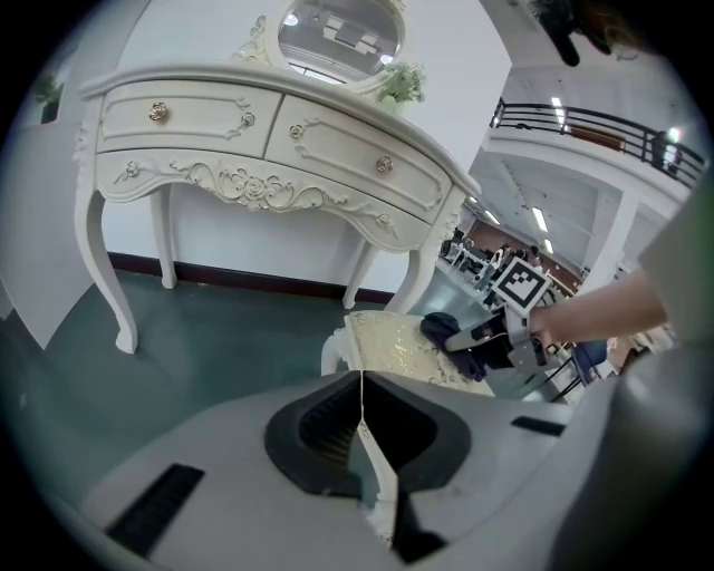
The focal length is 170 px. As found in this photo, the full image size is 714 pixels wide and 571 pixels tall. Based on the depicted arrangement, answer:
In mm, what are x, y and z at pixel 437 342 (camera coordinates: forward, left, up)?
(286, -147, -106)

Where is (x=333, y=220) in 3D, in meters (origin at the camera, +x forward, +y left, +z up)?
(0.760, 0.121, 0.313)

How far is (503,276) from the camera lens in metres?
0.21

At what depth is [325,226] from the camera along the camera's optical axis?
76.7cm

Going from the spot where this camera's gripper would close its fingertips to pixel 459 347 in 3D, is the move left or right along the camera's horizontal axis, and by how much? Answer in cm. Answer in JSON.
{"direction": "right", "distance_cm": 16.4}

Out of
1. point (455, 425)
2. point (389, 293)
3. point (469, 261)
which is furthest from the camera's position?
point (469, 261)

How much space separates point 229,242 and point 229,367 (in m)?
0.54

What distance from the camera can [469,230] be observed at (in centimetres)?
573.4

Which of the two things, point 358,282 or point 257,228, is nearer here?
point 257,228

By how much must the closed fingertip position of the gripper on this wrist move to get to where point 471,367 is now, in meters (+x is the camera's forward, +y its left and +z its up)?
(0.136, -0.191, -0.091)

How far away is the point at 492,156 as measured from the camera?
7.370 feet

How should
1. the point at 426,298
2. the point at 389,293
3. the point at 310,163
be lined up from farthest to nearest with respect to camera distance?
the point at 426,298 → the point at 389,293 → the point at 310,163

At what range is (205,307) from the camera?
60.5cm

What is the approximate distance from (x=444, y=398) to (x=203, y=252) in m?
0.97

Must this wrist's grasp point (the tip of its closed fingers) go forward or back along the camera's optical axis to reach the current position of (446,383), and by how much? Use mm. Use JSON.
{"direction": "forward", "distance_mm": 116}

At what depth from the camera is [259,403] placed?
62mm

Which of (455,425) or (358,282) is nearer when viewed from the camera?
(455,425)

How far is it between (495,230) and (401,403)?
710.1 cm

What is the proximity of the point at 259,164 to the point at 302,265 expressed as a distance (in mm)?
641

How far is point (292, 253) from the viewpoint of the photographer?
791 mm

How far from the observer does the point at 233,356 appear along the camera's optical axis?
519 mm

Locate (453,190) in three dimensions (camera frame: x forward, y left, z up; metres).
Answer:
(0.365, -0.245, 0.248)

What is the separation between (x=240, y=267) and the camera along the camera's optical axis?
2.394 feet

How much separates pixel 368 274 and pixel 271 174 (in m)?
0.82

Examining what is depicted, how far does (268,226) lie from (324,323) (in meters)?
0.54

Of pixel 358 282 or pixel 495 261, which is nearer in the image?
pixel 358 282

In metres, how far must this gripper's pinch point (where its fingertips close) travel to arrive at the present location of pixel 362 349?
0.16
